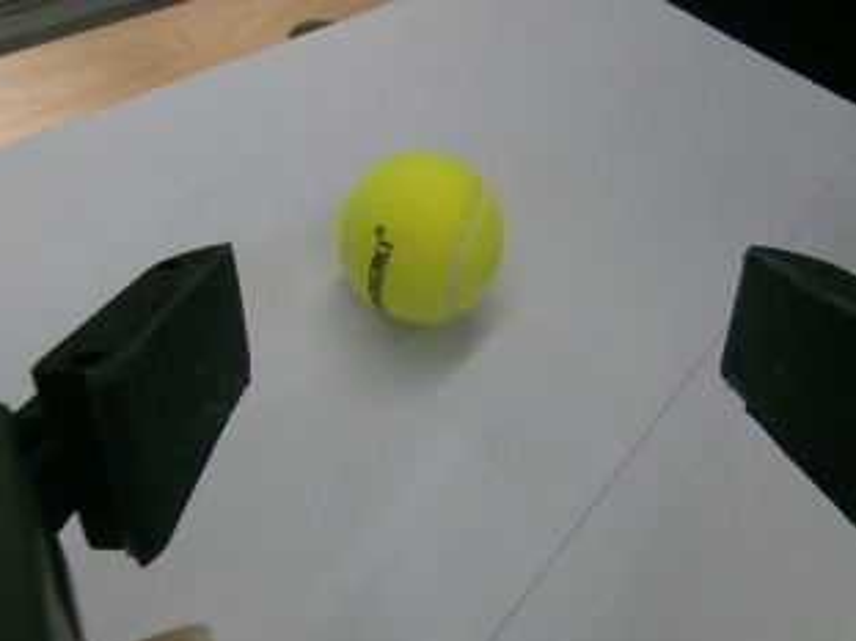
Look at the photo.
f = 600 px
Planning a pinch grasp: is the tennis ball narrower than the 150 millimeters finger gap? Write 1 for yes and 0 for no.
1
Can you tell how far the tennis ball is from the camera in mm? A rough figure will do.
211 millimeters.
